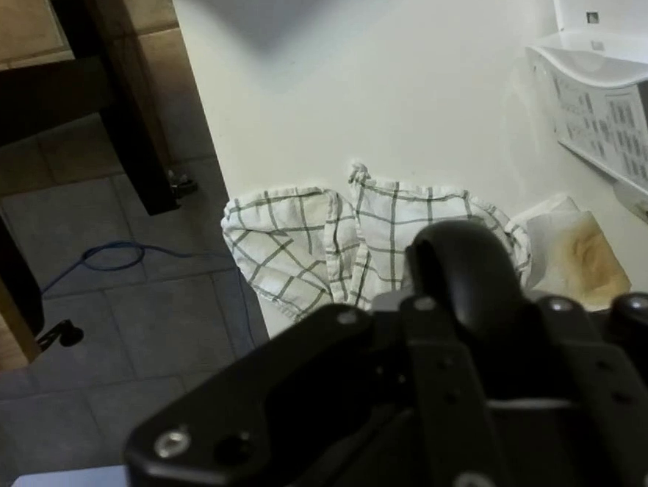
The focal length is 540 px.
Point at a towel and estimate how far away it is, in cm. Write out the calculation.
Pixel: (316, 245)
Edges: (233, 258), (502, 212)
Apparent size = sqrt((502 - 233)^2 + (258 - 212)^2) = 273 px
True size: about 30.3 cm
Depth = focal length * true size / apparent size = 540 * 30.3 / 273 = 59.9 cm
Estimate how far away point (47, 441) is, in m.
1.727
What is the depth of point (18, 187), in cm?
139.3
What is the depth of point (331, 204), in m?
0.590
